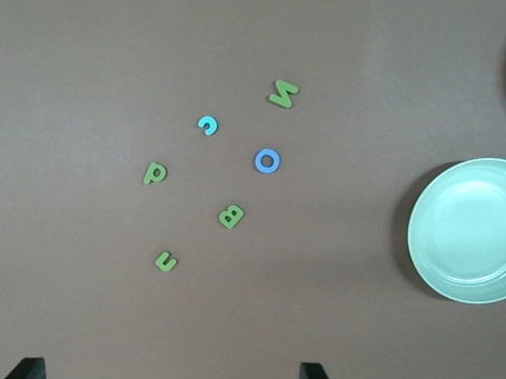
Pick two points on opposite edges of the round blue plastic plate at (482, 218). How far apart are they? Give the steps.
True size ≈ 19.8 cm
Edges: (480, 159), (480, 302)
Apparent size = 302 - 159 = 143 px
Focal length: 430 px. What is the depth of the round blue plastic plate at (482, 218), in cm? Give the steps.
Distance from the camera = focal length · true size / apparent size = 430 · 19.8 / 143 = 59.5 cm
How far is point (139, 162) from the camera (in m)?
0.60
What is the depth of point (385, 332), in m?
0.62
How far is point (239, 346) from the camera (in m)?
0.63
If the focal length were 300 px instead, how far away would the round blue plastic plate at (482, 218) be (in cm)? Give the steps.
Distance from the camera = focal length · true size / apparent size = 300 · 19.8 / 143 = 41.5 cm
